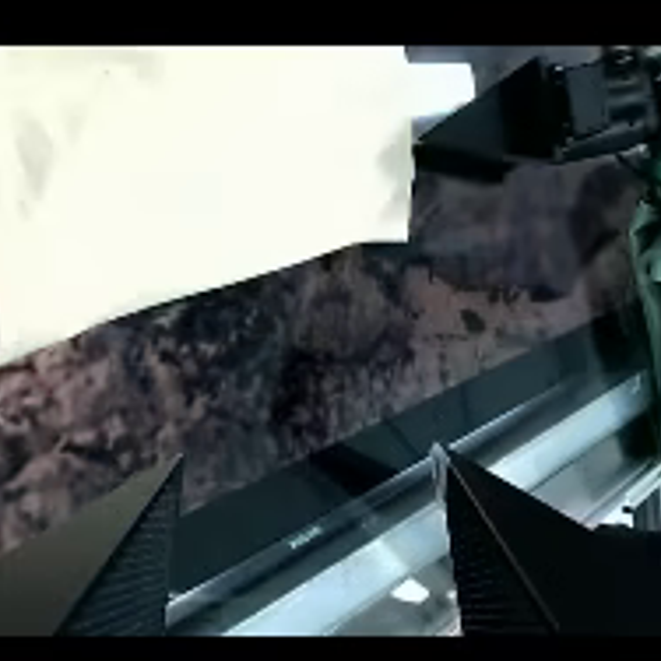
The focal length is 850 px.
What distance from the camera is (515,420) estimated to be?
0.700 metres

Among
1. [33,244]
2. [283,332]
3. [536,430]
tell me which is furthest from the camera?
[536,430]

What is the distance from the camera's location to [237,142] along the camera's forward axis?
0.461m

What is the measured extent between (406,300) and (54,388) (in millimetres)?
273

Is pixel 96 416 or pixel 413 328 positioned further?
pixel 413 328

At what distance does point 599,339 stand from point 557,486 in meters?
0.152

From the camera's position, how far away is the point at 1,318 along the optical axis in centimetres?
35.9

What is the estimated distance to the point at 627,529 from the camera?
0.747 metres

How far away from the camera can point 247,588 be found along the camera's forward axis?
495 mm

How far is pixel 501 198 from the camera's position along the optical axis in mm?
679

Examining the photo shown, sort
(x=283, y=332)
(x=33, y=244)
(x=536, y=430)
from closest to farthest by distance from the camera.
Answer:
(x=33, y=244) → (x=283, y=332) → (x=536, y=430)

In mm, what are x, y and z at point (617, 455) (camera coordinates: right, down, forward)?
(277, 121, 822)

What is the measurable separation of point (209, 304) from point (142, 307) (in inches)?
2.18

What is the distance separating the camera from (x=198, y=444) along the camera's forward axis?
46.7cm

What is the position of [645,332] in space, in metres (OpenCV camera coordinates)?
(0.319, 0.002, 0.865)

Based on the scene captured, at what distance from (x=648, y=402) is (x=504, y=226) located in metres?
0.307

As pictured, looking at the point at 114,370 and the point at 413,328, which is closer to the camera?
the point at 114,370

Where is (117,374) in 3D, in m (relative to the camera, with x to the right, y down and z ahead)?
(-0.109, 0.023, 0.429)

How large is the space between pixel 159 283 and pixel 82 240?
1.86 inches

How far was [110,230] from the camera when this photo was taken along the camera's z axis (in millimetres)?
403

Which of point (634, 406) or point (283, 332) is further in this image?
point (634, 406)

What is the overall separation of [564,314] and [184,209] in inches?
16.85

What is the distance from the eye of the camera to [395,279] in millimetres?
588
